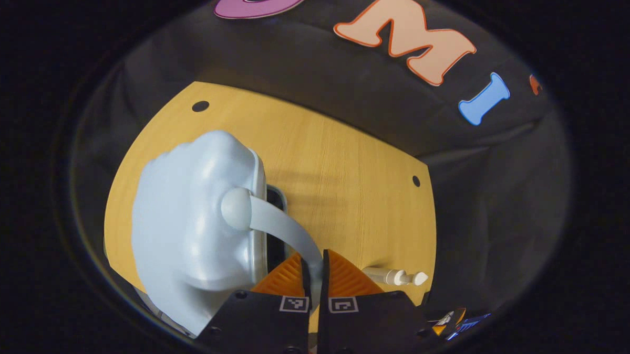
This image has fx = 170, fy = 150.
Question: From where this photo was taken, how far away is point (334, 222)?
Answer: About 39.7 centimeters

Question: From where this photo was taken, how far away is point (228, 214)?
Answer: About 9.9 centimeters

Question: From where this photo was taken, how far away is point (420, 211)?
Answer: About 53.9 centimeters

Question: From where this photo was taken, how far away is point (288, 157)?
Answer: About 43.0 centimeters

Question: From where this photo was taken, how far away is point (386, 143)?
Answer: About 61.6 centimeters

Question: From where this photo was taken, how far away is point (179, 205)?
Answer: About 9.4 centimeters

